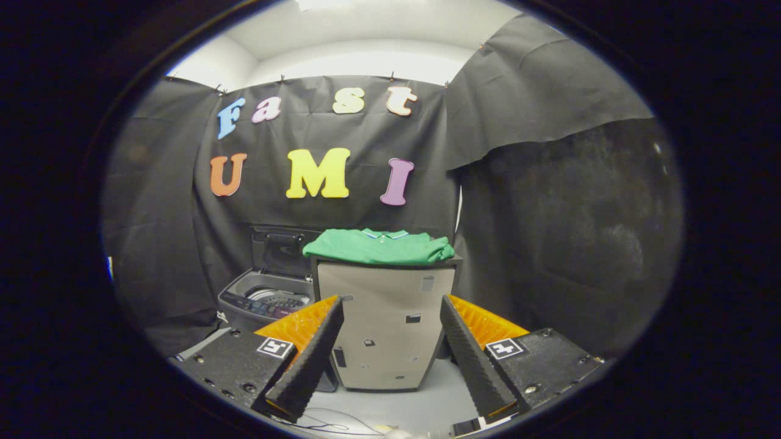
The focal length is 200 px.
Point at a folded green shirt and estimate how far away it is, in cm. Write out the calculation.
Pixel: (379, 246)
Edges: (308, 242), (454, 252)
Apparent span = sqrt((454 - 308)^2 + (252 - 242)^2) = 146 px
Actual span ≈ 39.0 cm
Distance from the camera = focal length * actual span / apparent span = 200 * 39.0 / 146 = 53.4 cm
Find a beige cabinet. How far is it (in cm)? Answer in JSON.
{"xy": [385, 329], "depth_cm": 51.3}
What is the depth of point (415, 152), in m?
1.078
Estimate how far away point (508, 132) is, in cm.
53.7
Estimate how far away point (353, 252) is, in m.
0.473
